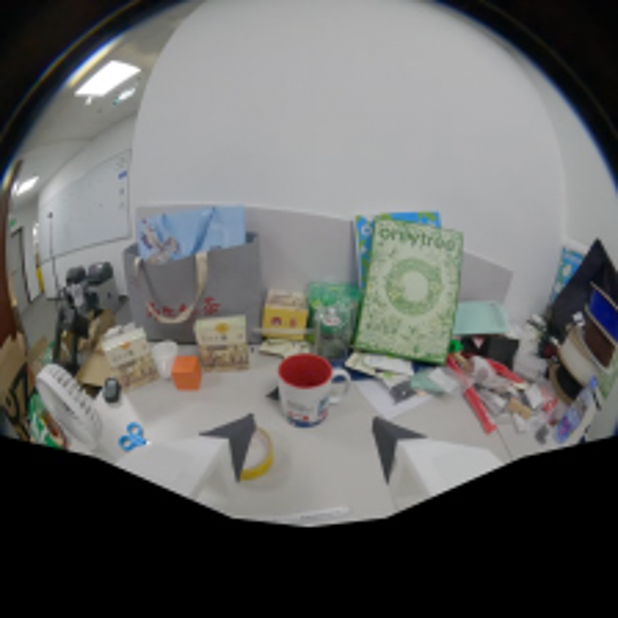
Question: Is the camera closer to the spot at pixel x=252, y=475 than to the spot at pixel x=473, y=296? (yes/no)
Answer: yes

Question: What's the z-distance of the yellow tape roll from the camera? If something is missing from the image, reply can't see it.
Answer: 308 mm

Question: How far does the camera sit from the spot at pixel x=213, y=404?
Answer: 396 mm

